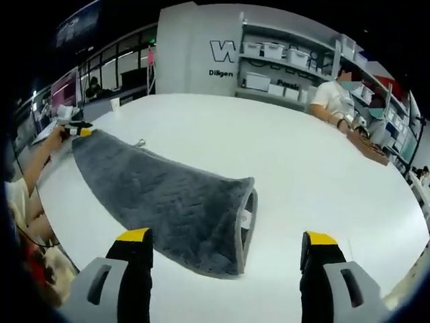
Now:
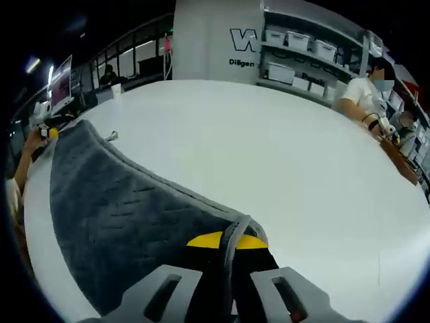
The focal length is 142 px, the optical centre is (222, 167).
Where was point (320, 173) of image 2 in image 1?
[285, 156]
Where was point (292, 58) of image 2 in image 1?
[268, 66]
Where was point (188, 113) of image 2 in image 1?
[194, 125]
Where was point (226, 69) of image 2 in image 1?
[206, 80]
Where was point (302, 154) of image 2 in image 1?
[273, 147]
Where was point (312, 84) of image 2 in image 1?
[287, 89]
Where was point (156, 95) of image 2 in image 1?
[157, 109]
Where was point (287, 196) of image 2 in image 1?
[266, 167]
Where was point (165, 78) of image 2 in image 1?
[149, 90]
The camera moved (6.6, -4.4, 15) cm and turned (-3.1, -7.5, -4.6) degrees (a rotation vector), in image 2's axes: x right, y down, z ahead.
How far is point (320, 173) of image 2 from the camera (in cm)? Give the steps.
Match in image 1: (285, 156)
Lens distortion: too large to triangulate
Depth by eye ~ 19.9 cm
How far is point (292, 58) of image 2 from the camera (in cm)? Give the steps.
Match in image 1: (268, 66)
Lens distortion: too large to triangulate
Depth by eye ~ 161.6 cm
